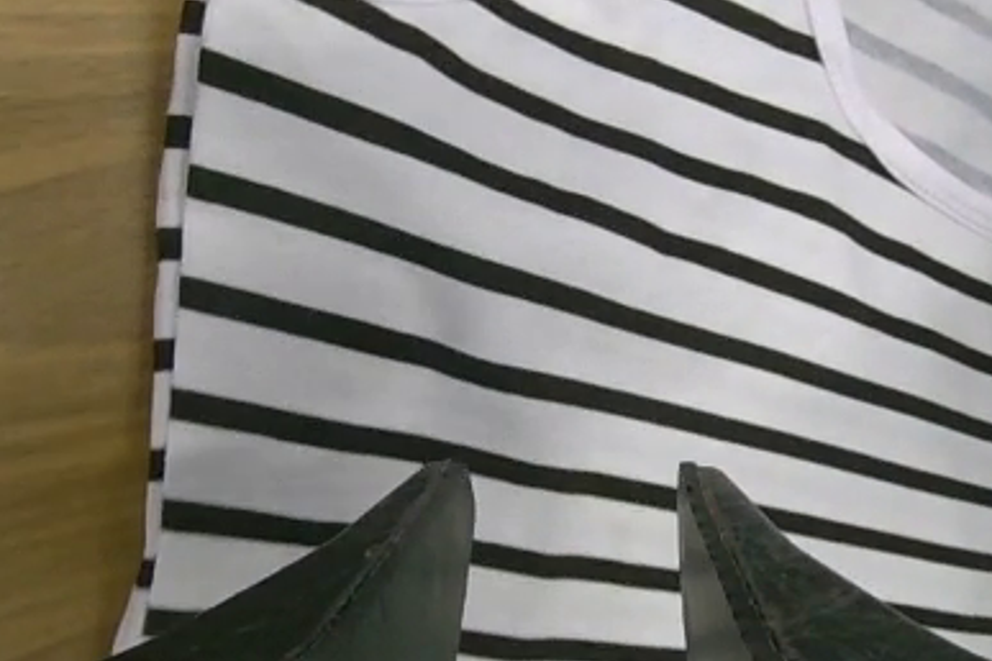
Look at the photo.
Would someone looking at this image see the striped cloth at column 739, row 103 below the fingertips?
No.
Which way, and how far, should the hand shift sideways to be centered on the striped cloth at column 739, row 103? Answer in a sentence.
My estimate is 35 mm to the right.
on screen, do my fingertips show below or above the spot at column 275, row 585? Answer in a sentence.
The fingertips appear above the spot at column 275, row 585 in the image.
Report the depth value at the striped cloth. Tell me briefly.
About 225 mm from the camera.
